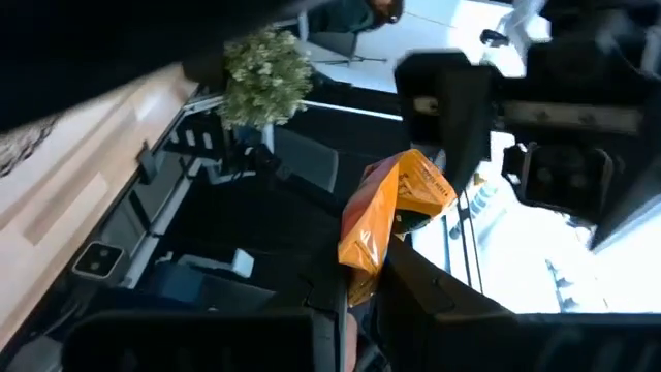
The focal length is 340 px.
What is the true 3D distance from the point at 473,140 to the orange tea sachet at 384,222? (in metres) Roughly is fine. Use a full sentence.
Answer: distance from the point at 473,140 to the orange tea sachet at 384,222 is roughly 0.1 m
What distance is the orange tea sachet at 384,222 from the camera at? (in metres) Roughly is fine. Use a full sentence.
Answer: From where the picture was taken, the orange tea sachet at 384,222 is about 0.1 m away.
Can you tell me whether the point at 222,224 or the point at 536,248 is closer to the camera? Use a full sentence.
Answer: Of the point at 222,224 and the point at 536,248, the one in front from the camera's view is the point at 222,224.
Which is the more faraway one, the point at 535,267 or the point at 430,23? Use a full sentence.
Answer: Comparing the point at 430,23 and the point at 535,267, the more distant object is the point at 430,23.
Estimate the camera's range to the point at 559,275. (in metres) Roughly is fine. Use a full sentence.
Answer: From where the picture was taken, the point at 559,275 is about 2.5 m away.
